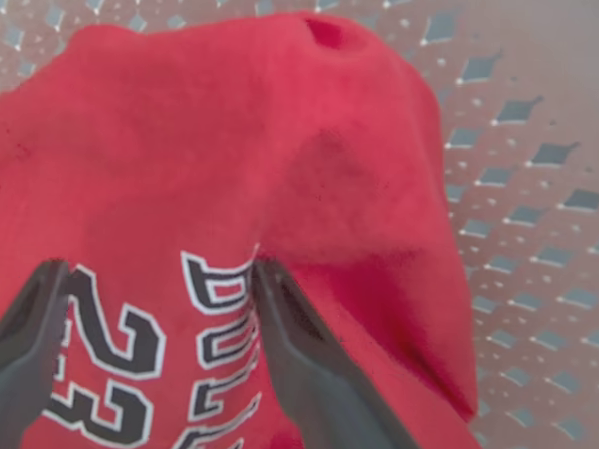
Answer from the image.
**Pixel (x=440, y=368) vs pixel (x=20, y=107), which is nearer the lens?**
pixel (x=20, y=107)

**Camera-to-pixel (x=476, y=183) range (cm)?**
approx. 13.6 cm

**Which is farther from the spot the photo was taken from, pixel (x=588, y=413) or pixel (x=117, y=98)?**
pixel (x=588, y=413)

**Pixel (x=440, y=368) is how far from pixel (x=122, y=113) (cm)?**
approx. 9.8 cm

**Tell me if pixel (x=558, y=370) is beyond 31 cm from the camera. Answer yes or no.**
no

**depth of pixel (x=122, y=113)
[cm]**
approx. 9.0 cm

